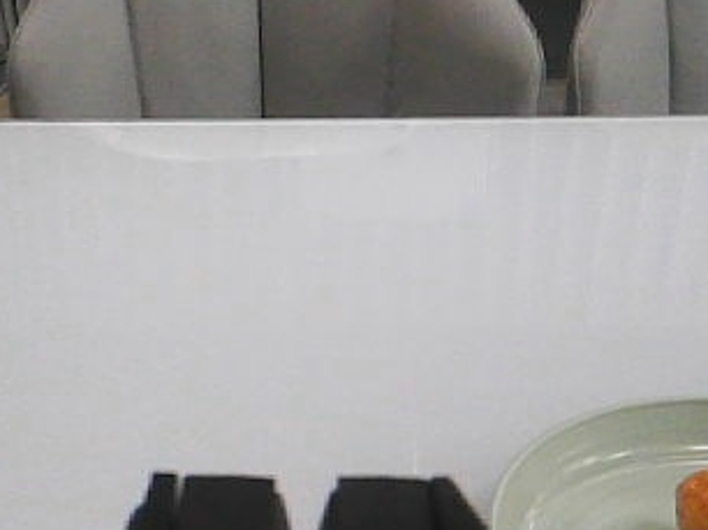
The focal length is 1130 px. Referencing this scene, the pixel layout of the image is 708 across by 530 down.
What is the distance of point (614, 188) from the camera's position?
74.7 cm

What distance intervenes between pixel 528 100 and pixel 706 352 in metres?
0.556

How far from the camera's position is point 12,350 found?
1.732 ft

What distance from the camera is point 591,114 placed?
1083mm

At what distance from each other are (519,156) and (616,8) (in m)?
0.367

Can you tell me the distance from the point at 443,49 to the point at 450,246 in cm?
47.1

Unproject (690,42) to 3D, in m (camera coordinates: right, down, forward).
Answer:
(0.336, -0.222, 1.161)

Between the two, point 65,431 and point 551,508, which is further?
point 65,431

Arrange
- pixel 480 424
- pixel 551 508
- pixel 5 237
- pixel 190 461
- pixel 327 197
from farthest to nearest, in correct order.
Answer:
pixel 327 197 → pixel 5 237 → pixel 480 424 → pixel 190 461 → pixel 551 508

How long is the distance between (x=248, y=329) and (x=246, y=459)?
0.114 m

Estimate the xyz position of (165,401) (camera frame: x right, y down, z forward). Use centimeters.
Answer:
(-8.2, 5.9, 48.8)

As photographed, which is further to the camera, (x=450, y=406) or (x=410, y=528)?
(x=450, y=406)

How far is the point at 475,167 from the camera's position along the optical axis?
30.75 inches

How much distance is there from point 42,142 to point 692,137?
0.472 meters

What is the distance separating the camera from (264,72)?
1.149 m

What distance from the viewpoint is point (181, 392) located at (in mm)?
496

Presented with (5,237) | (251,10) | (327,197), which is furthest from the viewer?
(251,10)

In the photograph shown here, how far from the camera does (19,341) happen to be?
1.756 feet

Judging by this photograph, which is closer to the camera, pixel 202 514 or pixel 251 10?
pixel 202 514

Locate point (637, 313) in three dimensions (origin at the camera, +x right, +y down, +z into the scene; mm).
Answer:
(142, 24, 576)

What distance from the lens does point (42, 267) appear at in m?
0.616

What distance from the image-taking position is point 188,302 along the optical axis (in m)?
0.578

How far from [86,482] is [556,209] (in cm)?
37.8
